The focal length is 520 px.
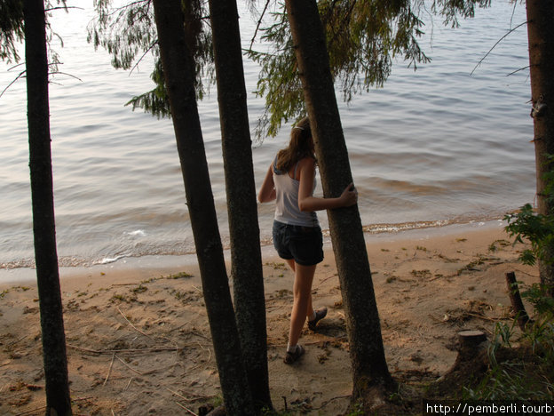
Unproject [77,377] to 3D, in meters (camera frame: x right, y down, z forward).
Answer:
(-1.81, 1.54, 4.72)

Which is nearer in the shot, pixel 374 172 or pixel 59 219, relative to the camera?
pixel 59 219

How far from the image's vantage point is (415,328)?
5.31 m

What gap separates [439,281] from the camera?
6.54 meters

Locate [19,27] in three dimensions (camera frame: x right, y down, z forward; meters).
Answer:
(-2.25, -1.58, 4.55)

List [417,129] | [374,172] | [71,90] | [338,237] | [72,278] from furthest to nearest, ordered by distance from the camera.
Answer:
[71,90]
[417,129]
[374,172]
[72,278]
[338,237]

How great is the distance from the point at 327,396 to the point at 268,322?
1571 mm

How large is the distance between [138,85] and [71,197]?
1367cm

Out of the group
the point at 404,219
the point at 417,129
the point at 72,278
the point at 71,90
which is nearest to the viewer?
the point at 72,278

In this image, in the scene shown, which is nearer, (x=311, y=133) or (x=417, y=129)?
(x=311, y=133)

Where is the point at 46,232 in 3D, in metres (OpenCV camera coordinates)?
(-1.62, 0.17, 3.66)

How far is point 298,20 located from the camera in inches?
145

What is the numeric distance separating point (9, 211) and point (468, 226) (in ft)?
30.9

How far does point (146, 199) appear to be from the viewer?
11.6 m

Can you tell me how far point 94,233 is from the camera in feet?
32.7

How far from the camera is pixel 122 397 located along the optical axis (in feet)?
14.4

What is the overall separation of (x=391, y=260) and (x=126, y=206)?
6.18m

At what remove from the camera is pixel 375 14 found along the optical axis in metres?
5.84

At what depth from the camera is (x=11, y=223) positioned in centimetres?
1050

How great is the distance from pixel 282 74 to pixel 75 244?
587 cm

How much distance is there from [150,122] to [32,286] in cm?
1213

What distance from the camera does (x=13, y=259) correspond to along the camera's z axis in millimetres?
8930

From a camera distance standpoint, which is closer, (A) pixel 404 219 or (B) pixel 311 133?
(B) pixel 311 133
